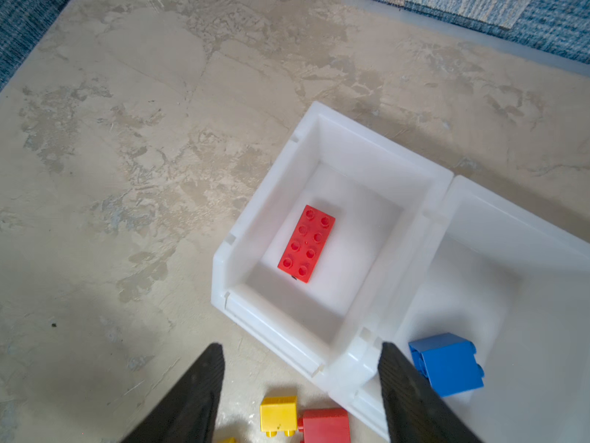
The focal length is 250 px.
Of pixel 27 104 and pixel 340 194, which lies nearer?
pixel 340 194

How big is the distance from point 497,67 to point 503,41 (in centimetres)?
5.5

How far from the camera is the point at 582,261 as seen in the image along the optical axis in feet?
0.523

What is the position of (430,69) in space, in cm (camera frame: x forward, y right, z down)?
(28.4, 15.9, -16.6)

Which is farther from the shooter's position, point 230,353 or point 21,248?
point 21,248

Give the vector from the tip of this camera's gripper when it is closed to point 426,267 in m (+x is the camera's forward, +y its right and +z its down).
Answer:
(0.071, 0.087, -0.021)

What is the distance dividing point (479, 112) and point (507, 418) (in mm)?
264

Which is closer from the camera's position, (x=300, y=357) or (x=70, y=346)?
(x=300, y=357)

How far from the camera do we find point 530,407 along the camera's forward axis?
0.533ft

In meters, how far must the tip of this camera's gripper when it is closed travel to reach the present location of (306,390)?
0.166

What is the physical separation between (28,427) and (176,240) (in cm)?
21.3

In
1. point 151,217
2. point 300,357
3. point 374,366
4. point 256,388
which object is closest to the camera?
point 374,366

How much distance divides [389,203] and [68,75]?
1.462 ft

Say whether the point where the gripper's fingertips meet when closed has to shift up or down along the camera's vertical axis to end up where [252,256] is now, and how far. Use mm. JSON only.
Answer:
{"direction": "up", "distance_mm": 20}

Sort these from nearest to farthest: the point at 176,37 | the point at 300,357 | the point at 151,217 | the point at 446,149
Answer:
the point at 300,357 → the point at 446,149 → the point at 151,217 → the point at 176,37

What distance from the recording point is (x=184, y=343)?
0.252 meters

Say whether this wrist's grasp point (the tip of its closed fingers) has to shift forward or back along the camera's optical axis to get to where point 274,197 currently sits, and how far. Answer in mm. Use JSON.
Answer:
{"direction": "forward", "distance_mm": 106}

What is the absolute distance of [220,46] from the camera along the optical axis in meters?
0.325

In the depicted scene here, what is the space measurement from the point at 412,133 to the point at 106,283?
1.198 feet

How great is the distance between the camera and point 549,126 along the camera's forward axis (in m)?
0.255

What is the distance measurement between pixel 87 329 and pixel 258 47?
359 millimetres

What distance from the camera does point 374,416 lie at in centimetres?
18.7

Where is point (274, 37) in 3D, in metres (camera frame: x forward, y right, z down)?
(0.318, -0.025, -0.222)

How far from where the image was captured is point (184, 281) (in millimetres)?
265

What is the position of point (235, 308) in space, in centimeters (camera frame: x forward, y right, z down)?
(21.3, -4.9, 6.8)

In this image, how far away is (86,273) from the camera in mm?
279

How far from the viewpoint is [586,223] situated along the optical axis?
231mm
